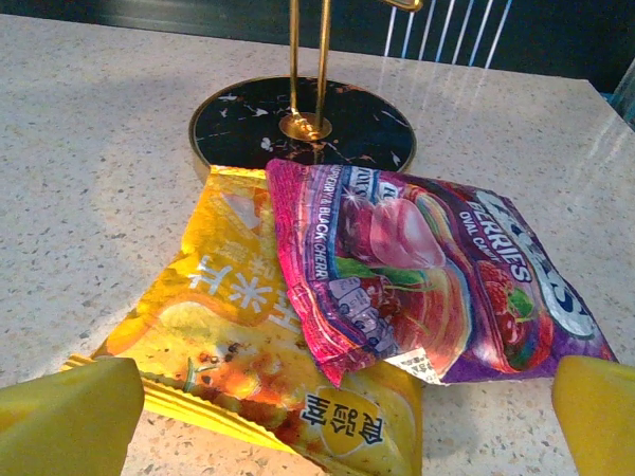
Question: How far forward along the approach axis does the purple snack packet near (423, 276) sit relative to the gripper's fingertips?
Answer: The purple snack packet near (423, 276) is 6.7 cm ahead.

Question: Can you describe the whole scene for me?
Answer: A purple candy bag lies partly on top of a yellow snack bag on a pale speckled countertop. Behind them is a gold stand with a round black base, and two yellow gripper fingers show at the lower corners.

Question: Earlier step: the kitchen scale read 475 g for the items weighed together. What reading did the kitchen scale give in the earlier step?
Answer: The kitchen scale read 475 g.

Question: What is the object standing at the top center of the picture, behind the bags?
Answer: It is a gold metal stand with a round, black marble-patterned base.

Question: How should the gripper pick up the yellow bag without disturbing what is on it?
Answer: Move the overlapping bag off first.

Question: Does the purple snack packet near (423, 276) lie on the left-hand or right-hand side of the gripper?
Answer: Pretty sure it's right.

